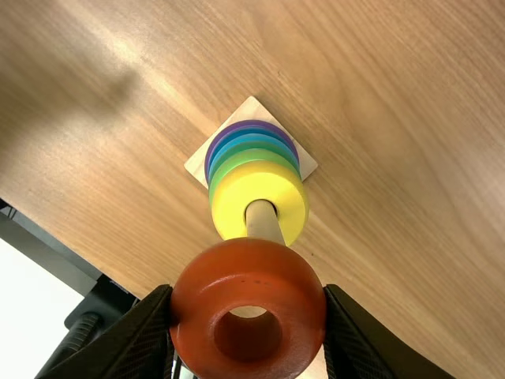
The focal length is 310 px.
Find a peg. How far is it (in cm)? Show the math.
Position in the image: (263, 222)
Opposite edges: (247, 229), (278, 220)
Apparent size = √((278 − 247)² + (229 − 220)²) = 32 px
Physical size ≈ 1.4 cm
Distance from the camera = focal length × physical size ÷ apparent size = 310 × 1.4 ÷ 32 = 13.6 cm
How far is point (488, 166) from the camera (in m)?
0.293
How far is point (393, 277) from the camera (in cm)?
32.3
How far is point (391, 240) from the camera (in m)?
0.311
